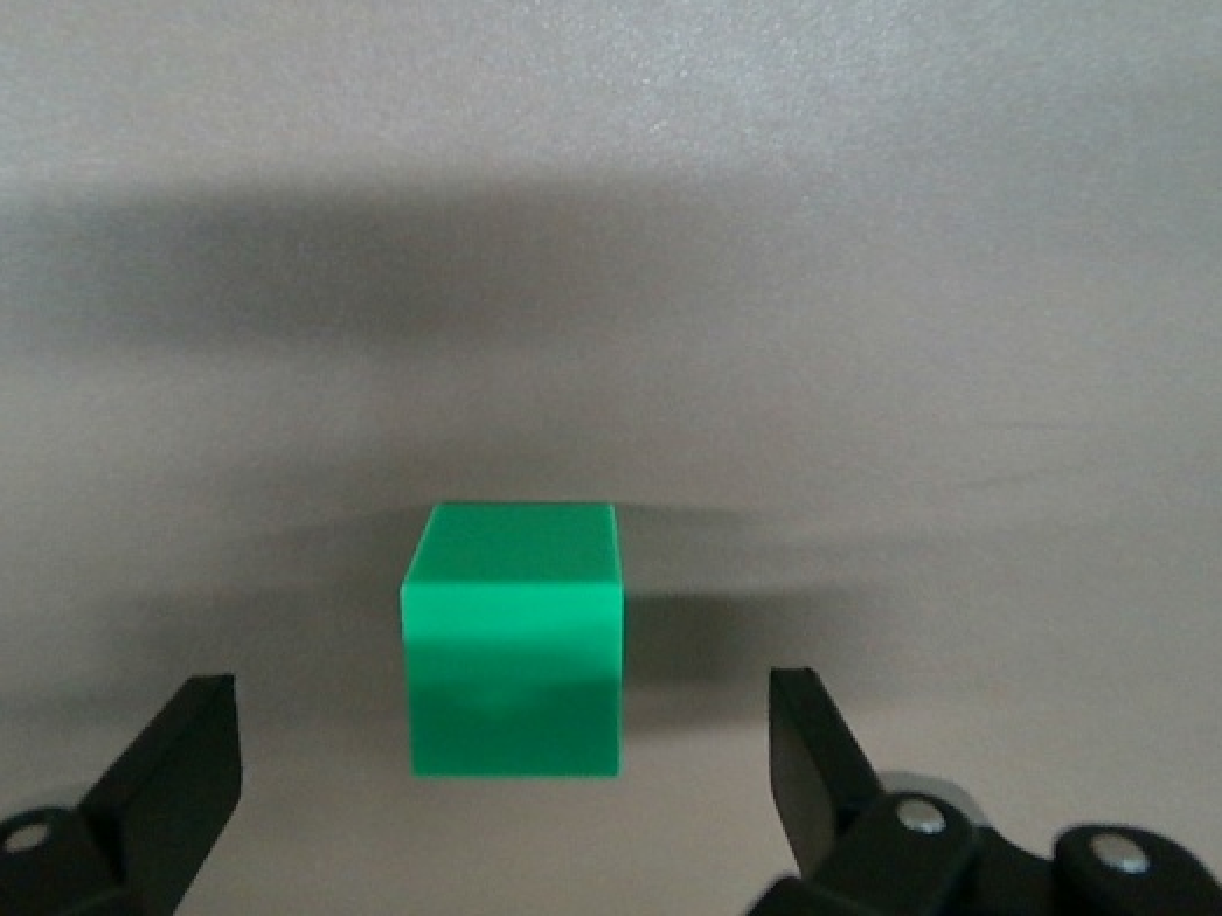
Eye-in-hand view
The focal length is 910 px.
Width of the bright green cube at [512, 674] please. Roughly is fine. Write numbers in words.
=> thirty-five millimetres
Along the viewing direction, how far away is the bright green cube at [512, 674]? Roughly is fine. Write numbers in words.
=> one hundred forty-four millimetres
